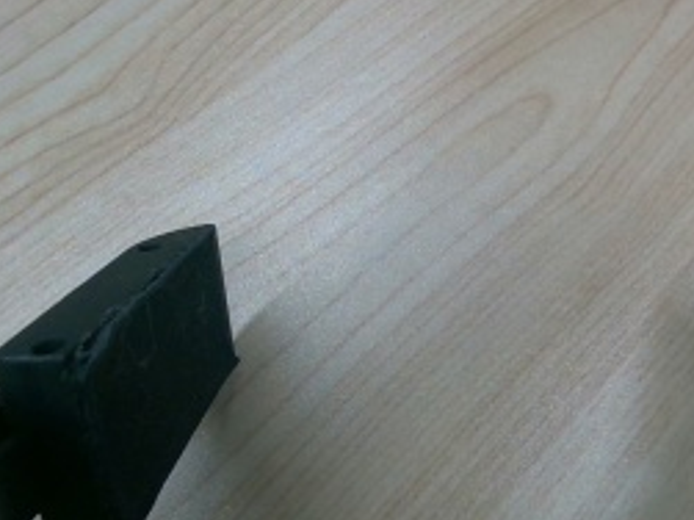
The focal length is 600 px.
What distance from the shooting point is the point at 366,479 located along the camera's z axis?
0.093 m

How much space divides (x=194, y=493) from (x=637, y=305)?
0.258 ft

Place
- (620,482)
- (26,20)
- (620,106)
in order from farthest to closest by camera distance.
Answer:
(26,20) → (620,106) → (620,482)

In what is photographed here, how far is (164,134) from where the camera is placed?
0.125 metres

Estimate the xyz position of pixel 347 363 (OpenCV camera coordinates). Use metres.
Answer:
(0.000, 0.017, 0.101)

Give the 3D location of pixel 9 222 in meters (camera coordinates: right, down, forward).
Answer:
(-0.061, -0.007, 0.121)

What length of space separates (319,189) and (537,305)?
0.046m

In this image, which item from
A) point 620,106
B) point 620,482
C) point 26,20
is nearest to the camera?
point 620,482

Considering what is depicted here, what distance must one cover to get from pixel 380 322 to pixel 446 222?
22mm

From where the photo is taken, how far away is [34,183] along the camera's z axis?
0.124 metres

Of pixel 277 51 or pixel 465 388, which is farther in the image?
pixel 277 51

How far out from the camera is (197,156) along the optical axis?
0.122 meters

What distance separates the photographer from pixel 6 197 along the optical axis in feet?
0.404

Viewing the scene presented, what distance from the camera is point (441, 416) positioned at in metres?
0.095

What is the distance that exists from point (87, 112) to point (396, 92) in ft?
0.202

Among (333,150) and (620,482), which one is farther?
(333,150)

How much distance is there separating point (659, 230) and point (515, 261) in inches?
1.09

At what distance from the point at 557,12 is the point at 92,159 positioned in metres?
0.100

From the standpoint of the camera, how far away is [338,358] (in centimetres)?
10.2

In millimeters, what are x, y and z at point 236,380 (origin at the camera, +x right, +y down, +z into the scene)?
(-18, 20, 103)

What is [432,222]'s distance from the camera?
4.32 inches

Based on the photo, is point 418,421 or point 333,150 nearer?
point 418,421

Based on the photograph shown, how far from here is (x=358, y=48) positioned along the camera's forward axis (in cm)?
12.9
